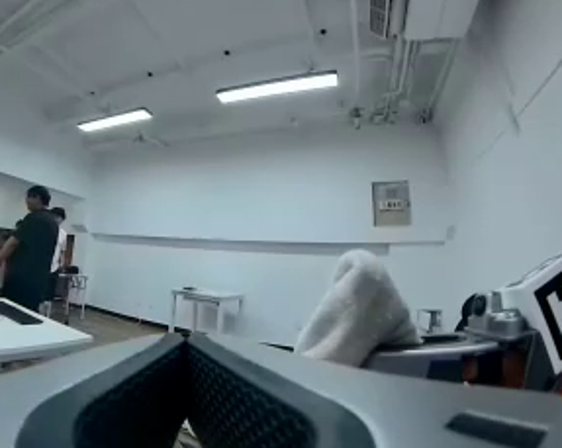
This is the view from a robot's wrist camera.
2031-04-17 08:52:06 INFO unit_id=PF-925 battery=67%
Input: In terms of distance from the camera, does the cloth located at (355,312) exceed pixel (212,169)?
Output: no
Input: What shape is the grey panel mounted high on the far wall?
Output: The grey panel on the wall is rectangular.
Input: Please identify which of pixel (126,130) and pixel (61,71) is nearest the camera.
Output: The nearer one is pixel (61,71).
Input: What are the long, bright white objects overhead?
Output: Ceiling lights
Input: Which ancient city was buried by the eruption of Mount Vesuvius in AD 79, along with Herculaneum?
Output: Pompeii
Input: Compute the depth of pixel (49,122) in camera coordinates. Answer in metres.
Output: That's 3.74 m.
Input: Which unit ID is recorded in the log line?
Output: The unit ID recorded in the log line is PF-925.
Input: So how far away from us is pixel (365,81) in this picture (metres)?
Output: Estimated at 3.41 m.
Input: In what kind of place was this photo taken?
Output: An indoor room with white walls
